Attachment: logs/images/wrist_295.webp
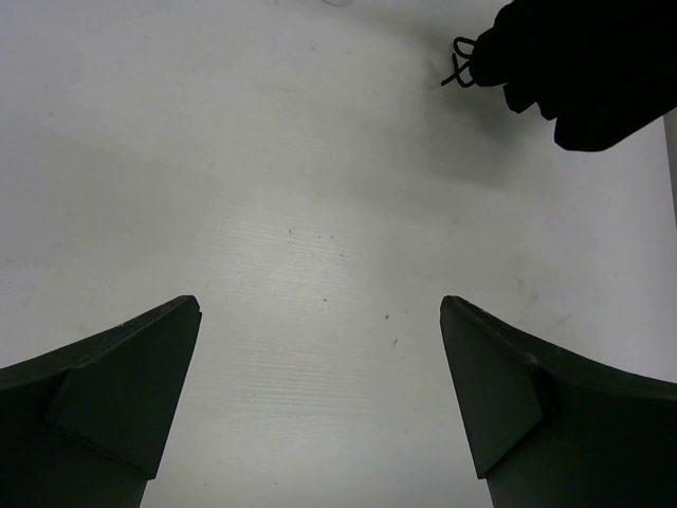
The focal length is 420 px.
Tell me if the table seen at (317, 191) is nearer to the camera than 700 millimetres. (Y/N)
Y

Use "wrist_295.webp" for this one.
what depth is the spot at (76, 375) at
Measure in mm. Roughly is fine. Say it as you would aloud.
eighty millimetres

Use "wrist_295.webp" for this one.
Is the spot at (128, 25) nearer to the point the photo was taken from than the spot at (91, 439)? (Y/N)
N

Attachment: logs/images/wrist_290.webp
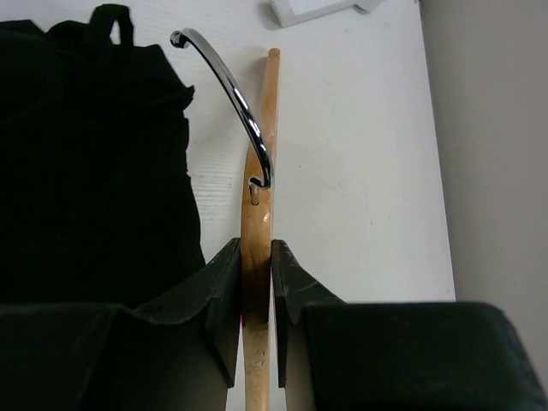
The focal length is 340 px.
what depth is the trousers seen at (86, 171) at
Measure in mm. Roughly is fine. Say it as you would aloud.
two hundred four millimetres

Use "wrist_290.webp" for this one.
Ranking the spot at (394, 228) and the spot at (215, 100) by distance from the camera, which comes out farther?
the spot at (394, 228)

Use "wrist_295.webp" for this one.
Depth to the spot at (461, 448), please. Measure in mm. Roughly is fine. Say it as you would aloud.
four hundred thirty-seven millimetres

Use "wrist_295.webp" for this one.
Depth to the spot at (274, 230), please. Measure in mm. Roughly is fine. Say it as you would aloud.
three hundred eighty-nine millimetres

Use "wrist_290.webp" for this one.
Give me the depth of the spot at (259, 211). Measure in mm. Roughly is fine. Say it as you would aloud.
one hundred twenty-six millimetres

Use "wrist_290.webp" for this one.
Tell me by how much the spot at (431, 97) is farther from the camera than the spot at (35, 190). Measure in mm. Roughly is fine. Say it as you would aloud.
three hundred sixty-five millimetres

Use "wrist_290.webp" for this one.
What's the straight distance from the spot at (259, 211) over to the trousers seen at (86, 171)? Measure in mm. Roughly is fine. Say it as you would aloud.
one hundred thirty-seven millimetres

